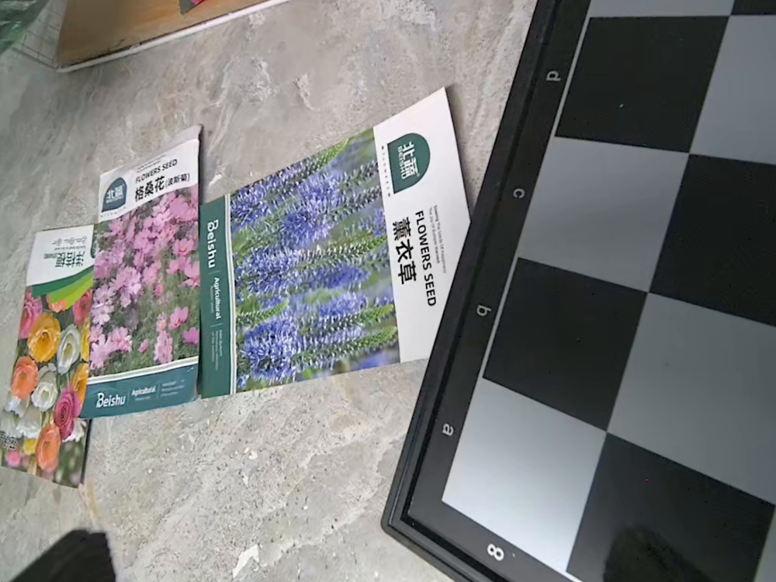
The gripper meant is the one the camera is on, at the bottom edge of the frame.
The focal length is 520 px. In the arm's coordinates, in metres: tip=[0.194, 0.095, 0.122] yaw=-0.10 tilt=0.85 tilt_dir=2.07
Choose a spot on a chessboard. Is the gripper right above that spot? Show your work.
Chessboard: at (756, 351)
Going straight down, the gripper lands at: (496, 480)
Offset right in the image ≈ 0.070 m
Offset up in the image ≈ 0.036 m
Image right, in the arm's axes = (cos(yaw), sin(yaw)) = (cos(-0.10), sin(-0.10)) = (0.995, -0.100)
Image up, in the arm's axes = (-sin(yaw), cos(yaw)) = (0.100, 0.995)
Move = offset right * image right + offset up * image up = 0.070 * (0.995, -0.100) + 0.036 * (0.100, 0.995) = (0.073, 0.029) m
Target = tip + move = (0.194, 0.095) + (0.073, 0.029) = (0.267, 0.124) m
Length of the move = sqrt(0.073^2 + 0.029^2) = 0.079 m
Lined up (within 0.02 m)? 0.079 >= 0.02, so no
